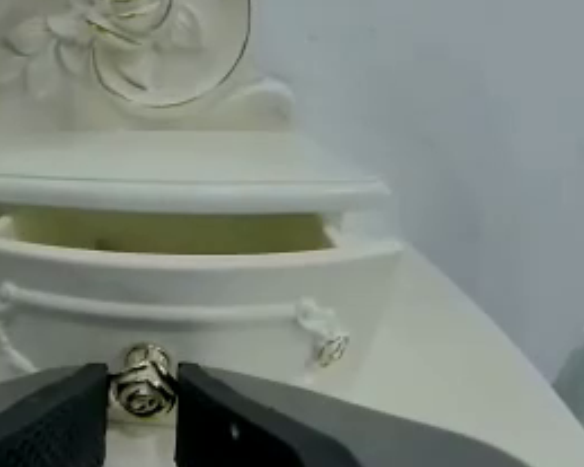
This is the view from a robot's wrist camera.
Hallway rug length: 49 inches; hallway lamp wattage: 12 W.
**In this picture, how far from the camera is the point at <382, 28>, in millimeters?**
About 245 mm

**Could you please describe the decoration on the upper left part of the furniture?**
It has a raised floral design with leaves, accented by thin dark, gold-toned curved lines.

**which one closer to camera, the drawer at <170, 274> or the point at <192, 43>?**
The drawer at <170, 274>

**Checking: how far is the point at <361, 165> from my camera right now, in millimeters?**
About 285 mm

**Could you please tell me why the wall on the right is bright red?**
The wall on the right is not red; it is a pale bluish grey.

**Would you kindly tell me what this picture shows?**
A gripper's dark fingers are at the ornate metallic knob of a slightly open drawer in a cream-white piece of furniture with floral decoration, beside a pale wall.

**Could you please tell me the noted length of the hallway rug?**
49 inches

